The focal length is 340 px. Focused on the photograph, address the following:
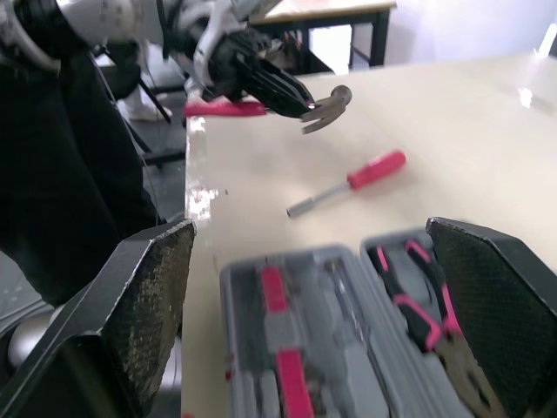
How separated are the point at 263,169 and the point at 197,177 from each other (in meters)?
0.086

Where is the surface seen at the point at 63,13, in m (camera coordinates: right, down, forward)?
(-0.196, -0.178, 0.306)

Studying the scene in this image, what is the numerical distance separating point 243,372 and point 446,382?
0.135 m

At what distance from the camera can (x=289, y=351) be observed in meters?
0.241

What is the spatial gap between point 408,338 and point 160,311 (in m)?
0.221

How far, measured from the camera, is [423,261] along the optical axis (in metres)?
0.297

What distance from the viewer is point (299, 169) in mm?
448

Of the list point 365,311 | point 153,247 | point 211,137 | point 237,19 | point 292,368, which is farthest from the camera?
point 211,137

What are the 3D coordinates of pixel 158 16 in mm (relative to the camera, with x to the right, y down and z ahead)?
(-116, -185, 325)

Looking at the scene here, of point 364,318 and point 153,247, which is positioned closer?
point 153,247

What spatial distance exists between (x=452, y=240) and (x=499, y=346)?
28mm

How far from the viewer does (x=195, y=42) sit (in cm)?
33.1

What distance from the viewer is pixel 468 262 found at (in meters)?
0.081

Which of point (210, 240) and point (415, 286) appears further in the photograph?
point (210, 240)

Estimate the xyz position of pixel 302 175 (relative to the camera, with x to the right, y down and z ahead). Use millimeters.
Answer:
(30, -44, 437)

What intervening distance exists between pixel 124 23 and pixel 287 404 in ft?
1.161

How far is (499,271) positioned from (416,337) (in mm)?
197

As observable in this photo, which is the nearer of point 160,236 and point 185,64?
point 160,236

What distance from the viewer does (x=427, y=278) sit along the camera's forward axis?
287 mm

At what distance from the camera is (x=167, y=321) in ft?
0.249

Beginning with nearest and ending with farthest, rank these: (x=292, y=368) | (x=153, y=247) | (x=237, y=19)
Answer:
(x=153, y=247) < (x=292, y=368) < (x=237, y=19)

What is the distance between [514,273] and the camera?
0.065m

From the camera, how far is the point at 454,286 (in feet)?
0.291
